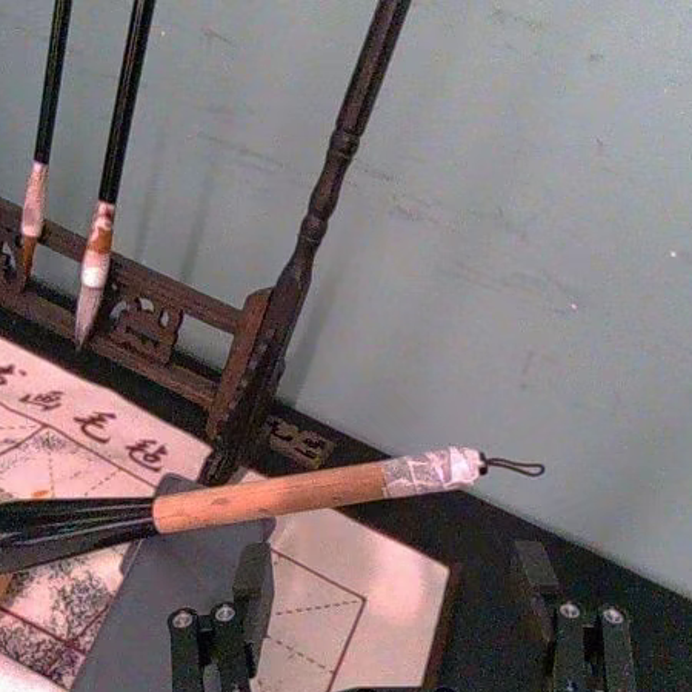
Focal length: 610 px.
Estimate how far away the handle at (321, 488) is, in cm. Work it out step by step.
Actual size ≈ 11.6 cm
Endpoints: (152, 514), (484, 464)
Size in pixels = sqrt((484 - 152)^2 + (514 - 464)^2) = 336 px
Depth = focal length * actual size / size in pixels = 610 * 11.6 / 336 = 21.1 cm
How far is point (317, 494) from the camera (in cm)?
20.8
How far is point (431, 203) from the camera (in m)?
0.388
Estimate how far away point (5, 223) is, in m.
0.322
